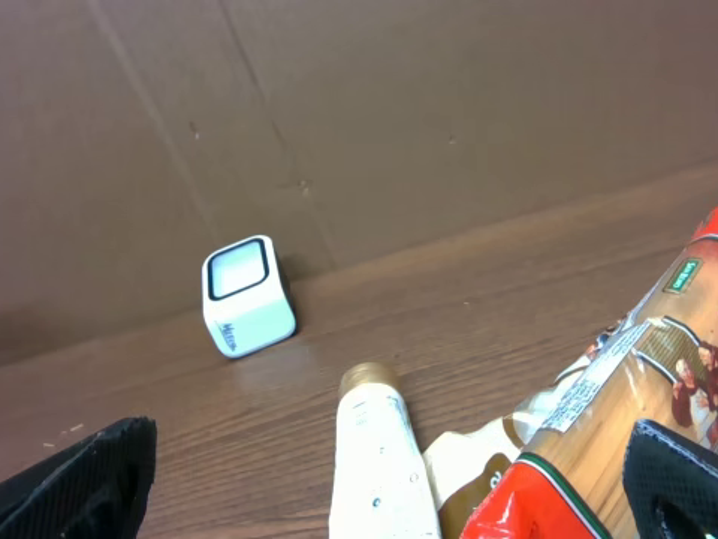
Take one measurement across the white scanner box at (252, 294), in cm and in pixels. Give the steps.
True size ≈ 9.2 cm
Edge pixels: (203, 310), (283, 285)
Size in the image = √((283 − 203)² + (310 − 285)²) = 84 px
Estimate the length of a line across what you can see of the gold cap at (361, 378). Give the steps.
True size ≈ 4.1 cm
Edge pixels: (340, 382), (395, 374)
Size in the image = √((395 − 340)² + (382 − 374)²) = 56 px
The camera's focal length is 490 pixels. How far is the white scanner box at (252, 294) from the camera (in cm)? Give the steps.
Distance = focal length × true size ÷ size in the image = 490 × 9.2 ÷ 84 = 53.7 cm
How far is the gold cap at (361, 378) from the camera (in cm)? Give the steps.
Distance = focal length × true size ÷ size in the image = 490 × 4.1 ÷ 56 = 35.9 cm
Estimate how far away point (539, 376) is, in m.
0.358
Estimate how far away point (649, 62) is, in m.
0.521
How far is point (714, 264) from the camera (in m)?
0.264
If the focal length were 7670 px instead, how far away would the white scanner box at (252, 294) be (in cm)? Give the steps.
Distance = focal length × true size ÷ size in the image = 7670 × 9.2 ÷ 84 = 840.0 cm
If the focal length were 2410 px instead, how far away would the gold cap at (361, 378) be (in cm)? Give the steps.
Distance = focal length × true size ÷ size in the image = 2410 × 4.1 ÷ 56 = 176.4 cm
